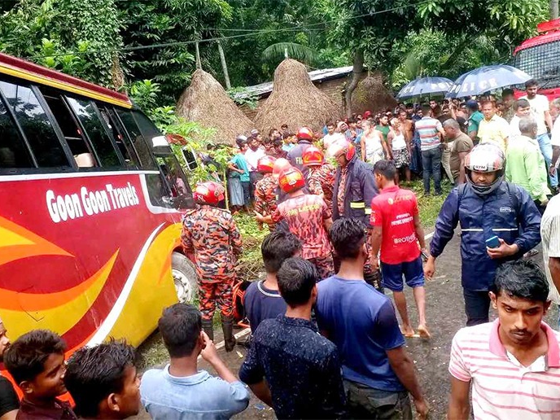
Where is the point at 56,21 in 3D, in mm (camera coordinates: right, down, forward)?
(-6916, -5832, 14575)

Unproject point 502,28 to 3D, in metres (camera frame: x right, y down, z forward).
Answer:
(6.32, -5.15, 13.74)

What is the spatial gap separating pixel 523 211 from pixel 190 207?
459 cm

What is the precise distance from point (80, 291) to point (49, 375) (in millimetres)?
1533

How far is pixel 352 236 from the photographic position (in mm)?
2802

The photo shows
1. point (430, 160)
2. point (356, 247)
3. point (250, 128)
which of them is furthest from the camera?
point (250, 128)

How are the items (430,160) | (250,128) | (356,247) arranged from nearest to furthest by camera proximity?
(356,247) → (430,160) → (250,128)

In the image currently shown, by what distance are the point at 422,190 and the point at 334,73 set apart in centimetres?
1115

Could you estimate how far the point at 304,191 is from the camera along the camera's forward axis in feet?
19.1

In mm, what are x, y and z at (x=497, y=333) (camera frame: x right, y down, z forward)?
(883, 501, 1962)

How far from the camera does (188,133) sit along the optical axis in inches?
521

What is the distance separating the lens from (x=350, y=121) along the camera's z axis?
45.4ft

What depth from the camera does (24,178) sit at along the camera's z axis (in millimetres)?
3250

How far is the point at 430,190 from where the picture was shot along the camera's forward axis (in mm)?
10882

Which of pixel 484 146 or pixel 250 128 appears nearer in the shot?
pixel 484 146

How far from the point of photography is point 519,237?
335cm

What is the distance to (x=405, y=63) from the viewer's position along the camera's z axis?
2145 cm

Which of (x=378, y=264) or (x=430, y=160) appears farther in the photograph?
(x=430, y=160)

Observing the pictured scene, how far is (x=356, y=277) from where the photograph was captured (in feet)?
8.88

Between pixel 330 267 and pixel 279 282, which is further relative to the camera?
pixel 330 267

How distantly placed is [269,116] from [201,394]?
653 inches

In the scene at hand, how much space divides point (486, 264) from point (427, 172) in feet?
23.3

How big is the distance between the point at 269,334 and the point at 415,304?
11.7ft
